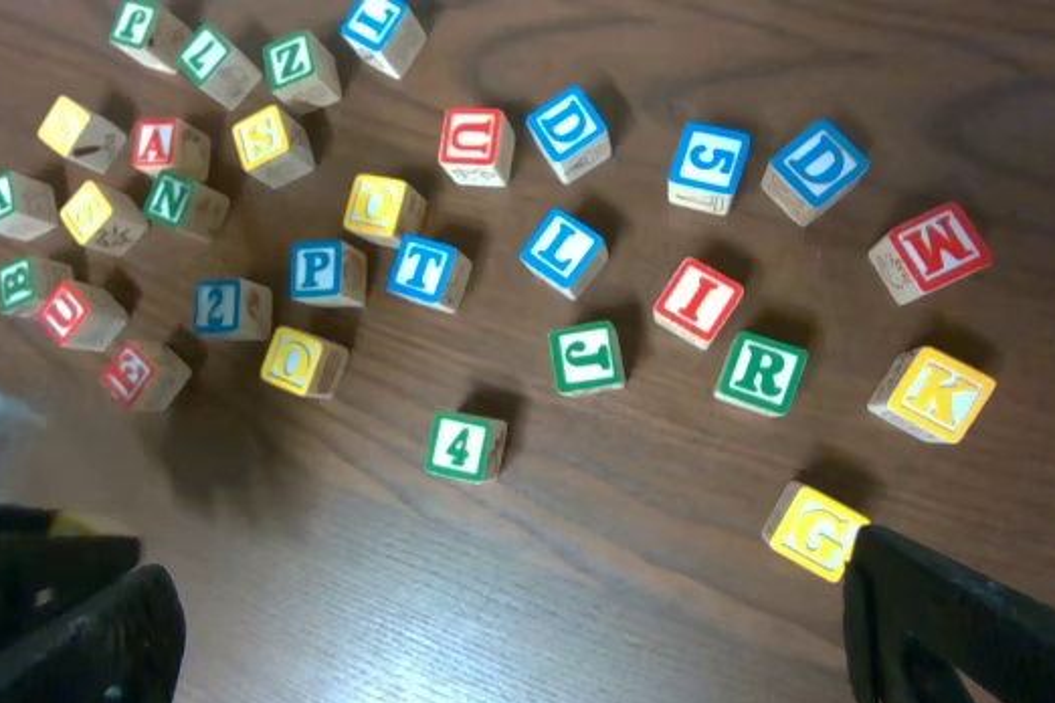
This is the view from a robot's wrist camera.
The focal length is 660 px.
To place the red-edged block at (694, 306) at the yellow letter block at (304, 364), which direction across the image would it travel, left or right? Left
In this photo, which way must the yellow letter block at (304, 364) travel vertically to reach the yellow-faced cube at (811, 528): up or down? Down
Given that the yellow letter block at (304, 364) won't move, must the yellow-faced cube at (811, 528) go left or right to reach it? Left
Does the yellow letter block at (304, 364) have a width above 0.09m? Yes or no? No
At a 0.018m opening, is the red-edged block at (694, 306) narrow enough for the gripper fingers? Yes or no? No
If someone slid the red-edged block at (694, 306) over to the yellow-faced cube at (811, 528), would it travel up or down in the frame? Down
